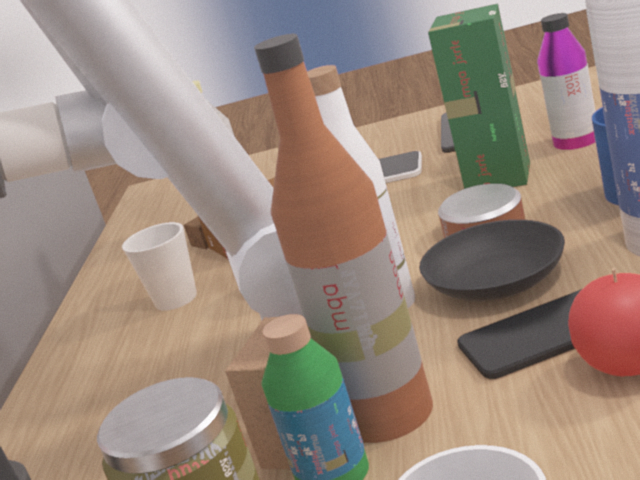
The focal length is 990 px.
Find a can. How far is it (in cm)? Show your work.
Position in the image: (480, 207)
Edges: (439, 216), (521, 198)
Size in the image = sqrt((521 - 439)^2 + (216 - 198)^2) = 84 px
Actual size: about 8.3 cm
Distance = focal length * actual size / size in the image = 990 * 8.3 / 84 = 97.8 cm
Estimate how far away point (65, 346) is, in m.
1.041
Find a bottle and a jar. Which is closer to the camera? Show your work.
Bottle: pixel (341, 256), depth: about 67.4 cm
Jar: pixel (175, 435), depth: about 56.8 cm
Compare the depths: 56.8 < 67.4
Closer to the camera: jar
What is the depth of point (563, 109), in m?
1.130
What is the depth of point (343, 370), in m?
0.714
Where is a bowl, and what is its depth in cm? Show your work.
Position in the image: (493, 259)
Edges: (422, 275), (563, 246)
Size in the image = sqrt((563 - 422)^2 + (275 - 246)^2) = 144 px
Actual size: about 12.9 cm
Distance = focal length * actual size / size in the image = 990 * 12.9 / 144 = 88.7 cm
